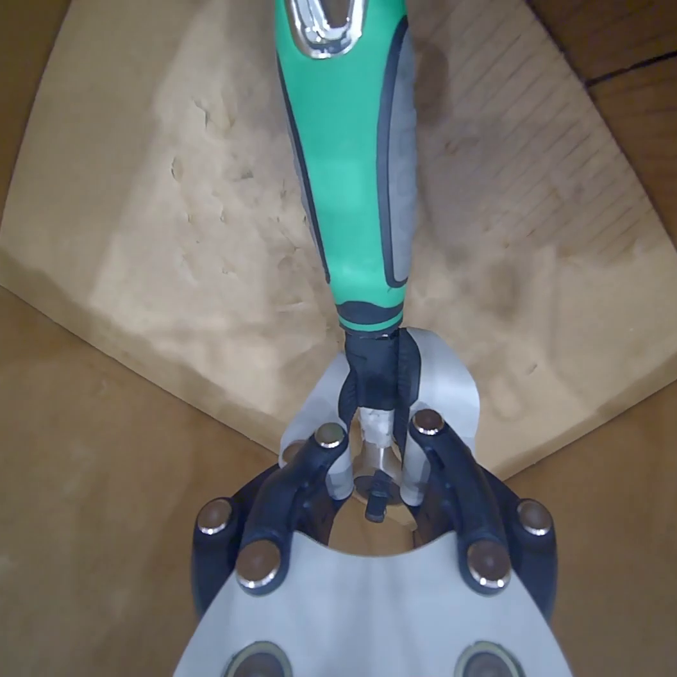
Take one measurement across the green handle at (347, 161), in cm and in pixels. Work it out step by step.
Actual span: about 6.9 cm
Endpoints: (344, 49), (352, 331)
Span in the image = sqrt((352 - 344)^2 + (331 - 49)^2) = 282 px
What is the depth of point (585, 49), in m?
0.077
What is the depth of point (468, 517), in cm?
6.4
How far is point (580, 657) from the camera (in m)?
0.119
